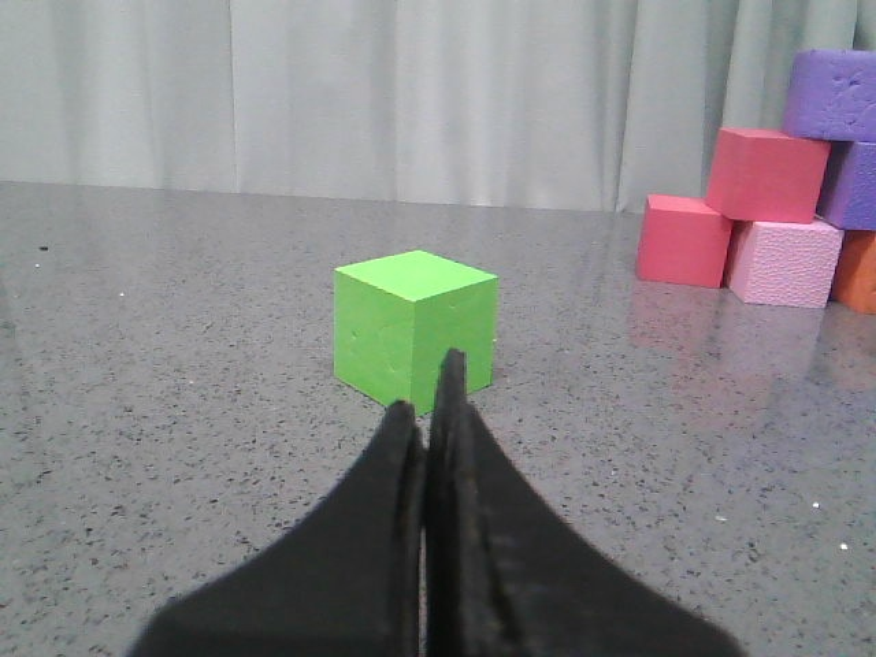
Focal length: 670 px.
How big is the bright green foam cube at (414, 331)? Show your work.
Actual span ~ 8.4 cm
Endpoints: (333, 331), (494, 331)
Apparent span = 494 - 333 = 161 px
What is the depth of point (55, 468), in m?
0.274
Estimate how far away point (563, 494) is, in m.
0.274
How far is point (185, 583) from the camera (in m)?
0.220
